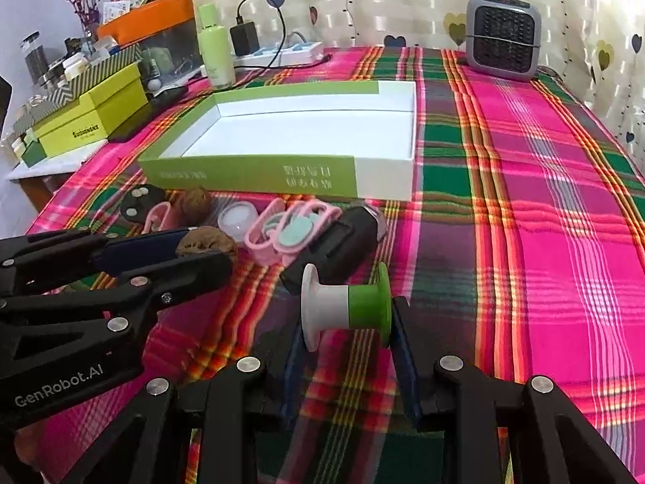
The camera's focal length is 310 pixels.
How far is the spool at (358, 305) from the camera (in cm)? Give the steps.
Physical size ≈ 2.9 cm
Opposite edges: (302, 307), (391, 305)
Size in the image = sqrt((391 - 302)^2 + (307 - 305)^2) = 89 px
Distance from the camera = focal length * physical size / size in the image = 310 * 2.9 / 89 = 10.1 cm
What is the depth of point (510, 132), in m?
0.268
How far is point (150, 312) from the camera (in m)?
0.088
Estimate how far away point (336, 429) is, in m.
0.113
